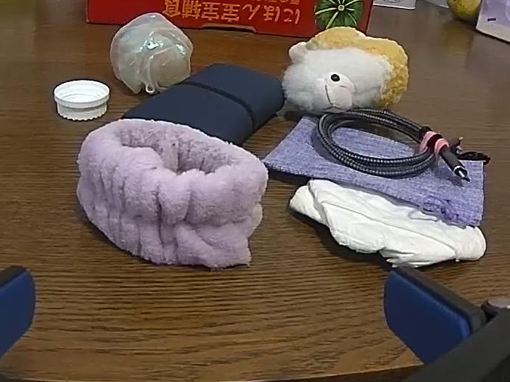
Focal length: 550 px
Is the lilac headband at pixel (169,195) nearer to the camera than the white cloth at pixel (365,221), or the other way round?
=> the lilac headband
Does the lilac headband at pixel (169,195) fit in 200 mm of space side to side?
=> yes
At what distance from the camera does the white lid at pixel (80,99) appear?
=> 39.5 cm
